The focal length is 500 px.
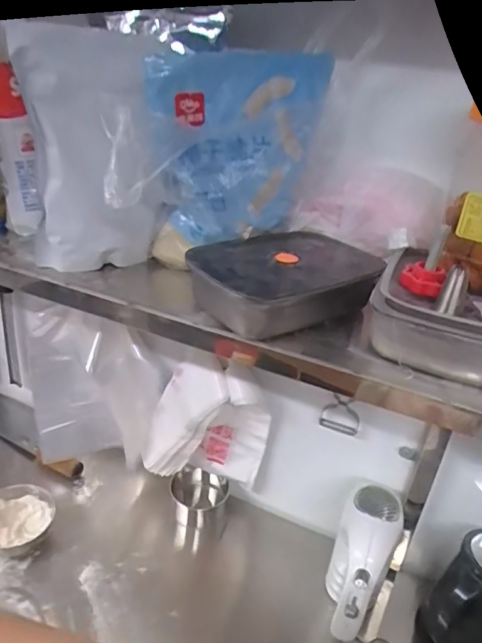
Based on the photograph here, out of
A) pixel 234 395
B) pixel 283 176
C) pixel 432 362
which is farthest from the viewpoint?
pixel 234 395

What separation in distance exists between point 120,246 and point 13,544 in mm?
494

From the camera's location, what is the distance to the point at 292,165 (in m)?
0.528

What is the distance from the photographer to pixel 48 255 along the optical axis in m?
0.545

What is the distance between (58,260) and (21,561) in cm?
47.2

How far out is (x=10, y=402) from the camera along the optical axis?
3.379ft

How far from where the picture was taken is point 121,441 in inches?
33.70

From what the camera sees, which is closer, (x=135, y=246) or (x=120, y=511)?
(x=135, y=246)

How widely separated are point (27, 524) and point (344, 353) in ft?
1.990

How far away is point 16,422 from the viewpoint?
1.005 meters

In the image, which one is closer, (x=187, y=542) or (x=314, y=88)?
(x=314, y=88)

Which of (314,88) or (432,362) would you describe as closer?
(432,362)

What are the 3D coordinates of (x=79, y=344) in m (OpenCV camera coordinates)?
(-0.263, 0.037, 0.815)

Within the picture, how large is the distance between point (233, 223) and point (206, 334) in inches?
4.91

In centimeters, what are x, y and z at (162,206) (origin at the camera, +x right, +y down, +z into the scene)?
(-8.6, -12.7, 55.4)

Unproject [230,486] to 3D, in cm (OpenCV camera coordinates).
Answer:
(-1.8, 27.6, 83.6)

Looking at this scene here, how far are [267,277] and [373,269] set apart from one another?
0.111m

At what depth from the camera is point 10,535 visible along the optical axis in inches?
29.10

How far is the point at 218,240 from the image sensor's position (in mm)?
515

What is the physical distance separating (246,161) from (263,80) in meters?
0.076

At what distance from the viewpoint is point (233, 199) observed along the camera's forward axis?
1.681 feet

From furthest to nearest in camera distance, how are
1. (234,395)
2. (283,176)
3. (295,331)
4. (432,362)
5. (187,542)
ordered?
(187,542), (234,395), (283,176), (295,331), (432,362)

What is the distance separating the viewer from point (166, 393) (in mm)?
787
